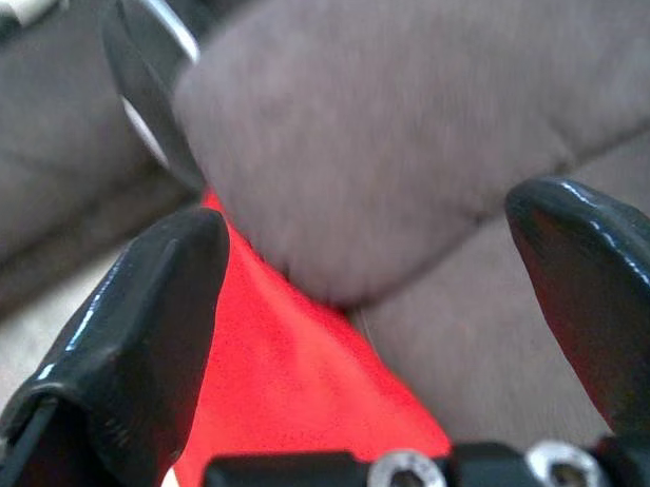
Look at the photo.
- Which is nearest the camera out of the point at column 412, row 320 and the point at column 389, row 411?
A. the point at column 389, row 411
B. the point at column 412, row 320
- A
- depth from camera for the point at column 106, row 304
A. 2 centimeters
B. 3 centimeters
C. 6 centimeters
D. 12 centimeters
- C
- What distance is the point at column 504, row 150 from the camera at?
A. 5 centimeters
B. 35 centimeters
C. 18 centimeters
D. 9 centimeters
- B
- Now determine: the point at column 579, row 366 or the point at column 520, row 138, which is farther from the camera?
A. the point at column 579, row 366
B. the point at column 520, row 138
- B
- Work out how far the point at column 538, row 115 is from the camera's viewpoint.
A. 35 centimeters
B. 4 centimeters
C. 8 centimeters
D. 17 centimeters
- A
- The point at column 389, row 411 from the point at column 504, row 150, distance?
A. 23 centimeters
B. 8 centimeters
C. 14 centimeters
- A
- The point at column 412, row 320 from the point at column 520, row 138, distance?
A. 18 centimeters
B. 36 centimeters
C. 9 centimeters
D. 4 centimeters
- A
